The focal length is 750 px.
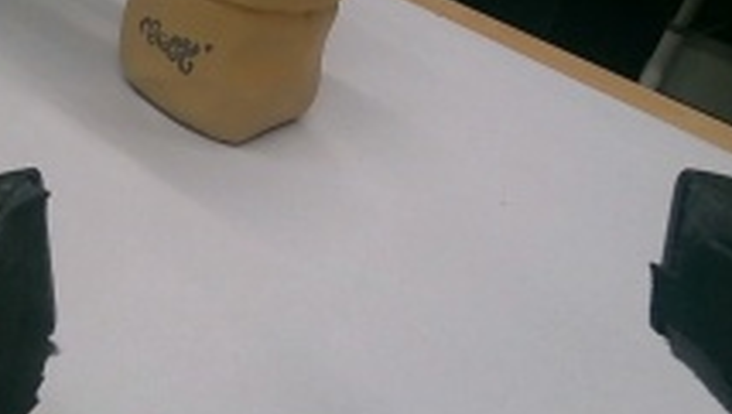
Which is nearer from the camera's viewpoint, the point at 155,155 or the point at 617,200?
the point at 155,155

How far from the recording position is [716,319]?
0.086 metres

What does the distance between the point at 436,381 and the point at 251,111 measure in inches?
4.92

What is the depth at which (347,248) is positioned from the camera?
26.1cm

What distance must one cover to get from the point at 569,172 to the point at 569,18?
5.027ft

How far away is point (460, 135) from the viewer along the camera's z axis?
0.352 meters

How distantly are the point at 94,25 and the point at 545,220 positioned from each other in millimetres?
225

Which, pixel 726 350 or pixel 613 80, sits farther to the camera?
pixel 613 80

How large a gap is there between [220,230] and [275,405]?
0.233 ft

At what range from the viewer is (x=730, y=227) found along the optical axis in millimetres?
83

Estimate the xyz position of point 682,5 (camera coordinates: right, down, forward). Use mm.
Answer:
(653, -422, 1585)

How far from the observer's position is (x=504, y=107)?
0.388 m

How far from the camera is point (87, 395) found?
18.4 cm

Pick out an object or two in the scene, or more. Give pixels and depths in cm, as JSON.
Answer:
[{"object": "tan holder", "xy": [234, 35], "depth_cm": 26.4}]

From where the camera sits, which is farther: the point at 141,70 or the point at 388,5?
the point at 388,5

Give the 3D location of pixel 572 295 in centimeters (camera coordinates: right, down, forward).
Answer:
(7.2, 3.1, 27.4)

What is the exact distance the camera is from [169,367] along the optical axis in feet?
0.649

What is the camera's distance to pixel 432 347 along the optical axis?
0.764ft
